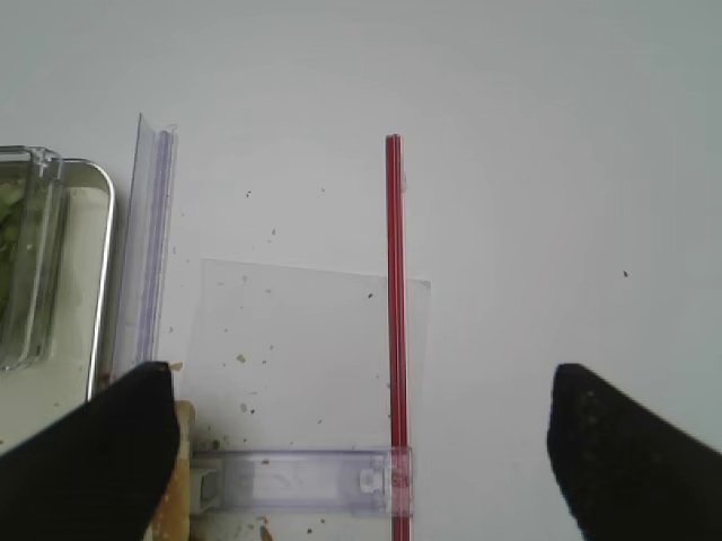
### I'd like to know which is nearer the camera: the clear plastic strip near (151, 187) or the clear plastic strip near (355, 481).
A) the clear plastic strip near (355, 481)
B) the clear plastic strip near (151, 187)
A

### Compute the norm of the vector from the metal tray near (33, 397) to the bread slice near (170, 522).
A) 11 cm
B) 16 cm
B

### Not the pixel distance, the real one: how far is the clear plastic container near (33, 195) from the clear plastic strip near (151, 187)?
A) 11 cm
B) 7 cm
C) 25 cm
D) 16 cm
B

